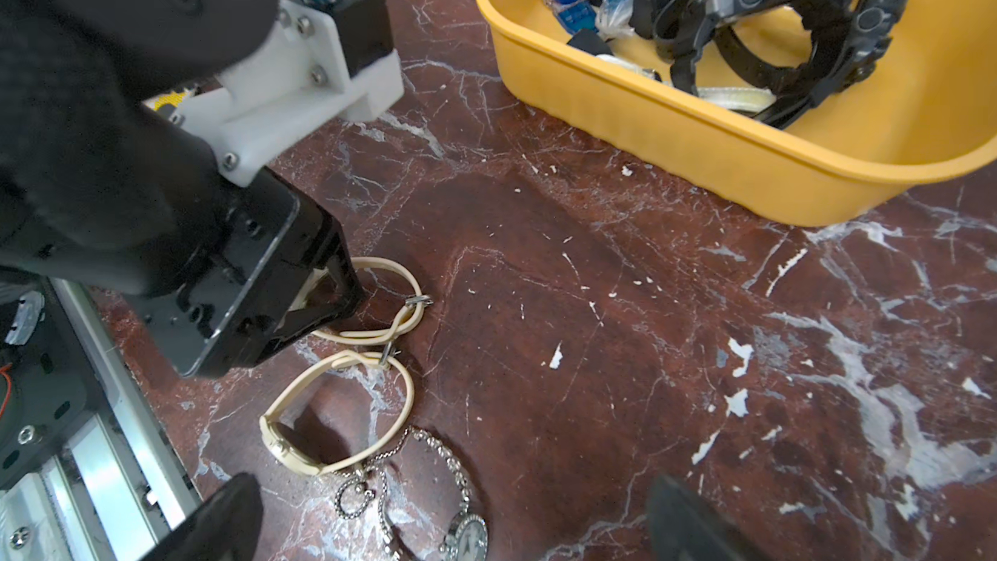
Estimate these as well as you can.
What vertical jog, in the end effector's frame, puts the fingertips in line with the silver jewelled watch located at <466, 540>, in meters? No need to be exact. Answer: In the gripper frame, the vertical correction needed to align with the silver jewelled watch located at <466, 540> is 0.10 m down.
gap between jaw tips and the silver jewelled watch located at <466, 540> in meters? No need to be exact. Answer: The silver jewelled watch located at <466, 540> is 0.11 m away.
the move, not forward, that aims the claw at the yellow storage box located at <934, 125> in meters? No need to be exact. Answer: Needs 0.23 m to the right and 0.05 m up to point at the yellow storage box located at <934, 125>.
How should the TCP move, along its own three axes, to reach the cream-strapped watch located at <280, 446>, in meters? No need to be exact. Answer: Using the gripper's own axes, the move from the fingertips to the cream-strapped watch located at <280, 446> is 0.08 m to the left, 0.07 m down and 0.07 m forward.
